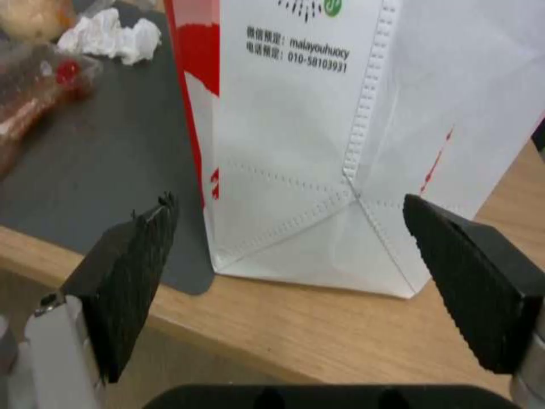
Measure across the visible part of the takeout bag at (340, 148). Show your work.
Real span ≈ 22.7 cm
Edge pixels: (193, 148), (520, 148)
Span in the image = 520 − 193 = 327 px
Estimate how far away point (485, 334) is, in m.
0.081
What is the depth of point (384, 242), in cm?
21.7
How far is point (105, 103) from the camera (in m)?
0.378
